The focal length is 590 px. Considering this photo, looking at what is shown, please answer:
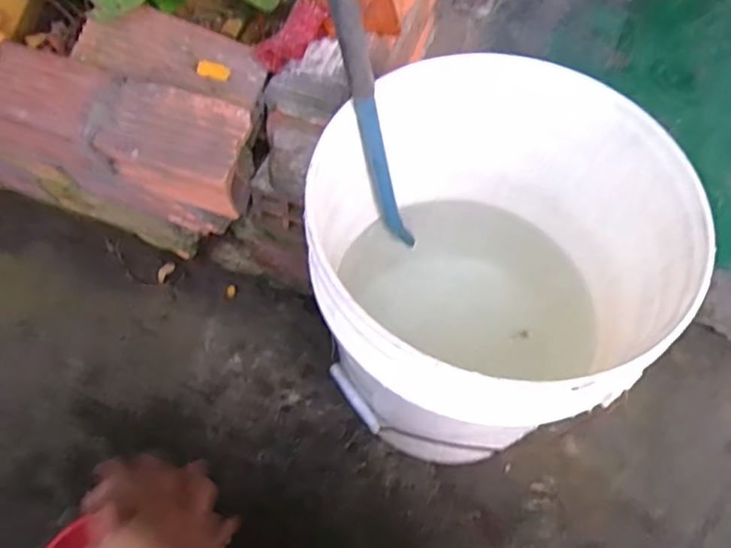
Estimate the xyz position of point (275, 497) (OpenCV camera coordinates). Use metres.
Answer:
(-0.101, 0.253, 0.676)

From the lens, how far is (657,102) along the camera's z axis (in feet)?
2.852

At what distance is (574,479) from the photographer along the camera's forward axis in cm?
69.7

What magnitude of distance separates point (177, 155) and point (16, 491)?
1.426ft

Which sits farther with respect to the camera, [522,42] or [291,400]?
[522,42]

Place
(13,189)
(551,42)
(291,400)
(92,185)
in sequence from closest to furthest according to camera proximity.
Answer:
(92,185)
(291,400)
(13,189)
(551,42)

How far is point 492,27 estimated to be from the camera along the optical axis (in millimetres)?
930

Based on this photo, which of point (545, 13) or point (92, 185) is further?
point (545, 13)

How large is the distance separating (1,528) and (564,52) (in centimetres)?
97.4

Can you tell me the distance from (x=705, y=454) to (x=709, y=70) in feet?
1.938

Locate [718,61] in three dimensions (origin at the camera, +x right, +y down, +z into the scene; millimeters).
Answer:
(563, -339, 921)

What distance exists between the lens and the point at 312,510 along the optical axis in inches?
26.46

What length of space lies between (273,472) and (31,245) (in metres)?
0.460

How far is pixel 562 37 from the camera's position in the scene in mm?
931

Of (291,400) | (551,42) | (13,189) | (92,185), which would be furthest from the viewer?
(551,42)

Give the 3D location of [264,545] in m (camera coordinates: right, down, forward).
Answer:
(-0.110, 0.295, 0.650)

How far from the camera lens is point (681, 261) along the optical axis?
486 mm

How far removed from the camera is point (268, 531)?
2.155 ft

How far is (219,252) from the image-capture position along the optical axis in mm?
792

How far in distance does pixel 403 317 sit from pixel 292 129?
262 millimetres

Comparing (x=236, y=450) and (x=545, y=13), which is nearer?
(x=236, y=450)

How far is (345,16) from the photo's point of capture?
415 millimetres
